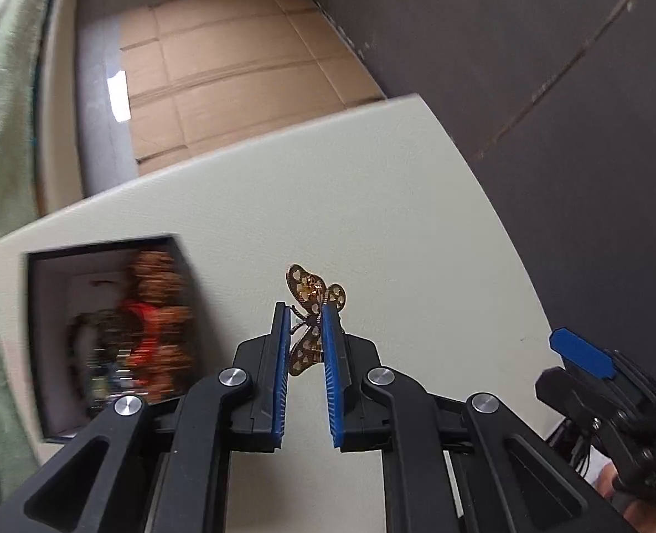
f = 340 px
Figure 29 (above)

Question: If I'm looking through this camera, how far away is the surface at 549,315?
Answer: 657 mm

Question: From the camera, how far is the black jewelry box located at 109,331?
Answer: 192 mm

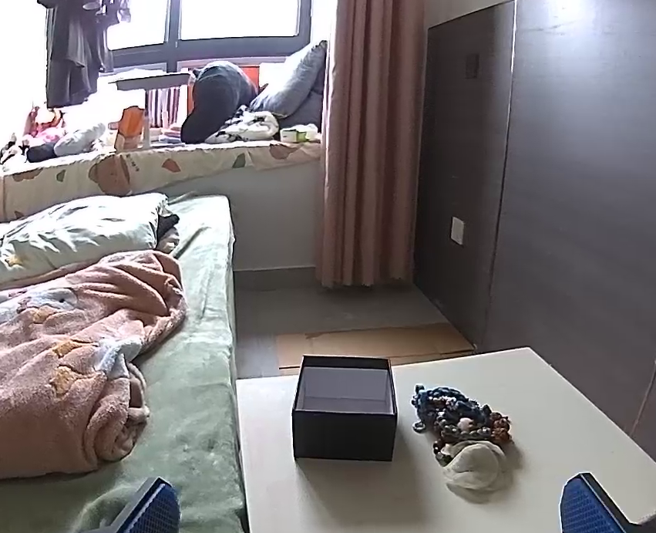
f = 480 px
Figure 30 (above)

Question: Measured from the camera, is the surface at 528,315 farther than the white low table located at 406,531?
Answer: Yes

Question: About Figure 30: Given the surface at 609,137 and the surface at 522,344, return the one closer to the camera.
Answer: The surface at 609,137

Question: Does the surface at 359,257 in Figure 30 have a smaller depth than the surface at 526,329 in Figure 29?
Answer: No

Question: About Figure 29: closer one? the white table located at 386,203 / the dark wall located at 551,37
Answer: The white table

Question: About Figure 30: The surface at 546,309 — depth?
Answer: 1203 mm

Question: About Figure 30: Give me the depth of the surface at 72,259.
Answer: 960 mm

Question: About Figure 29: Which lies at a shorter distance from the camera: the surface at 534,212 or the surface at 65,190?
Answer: The surface at 65,190

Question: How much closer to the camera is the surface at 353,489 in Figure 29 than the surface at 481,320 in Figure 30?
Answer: 1372 mm

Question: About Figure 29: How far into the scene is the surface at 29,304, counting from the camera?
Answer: 148 mm

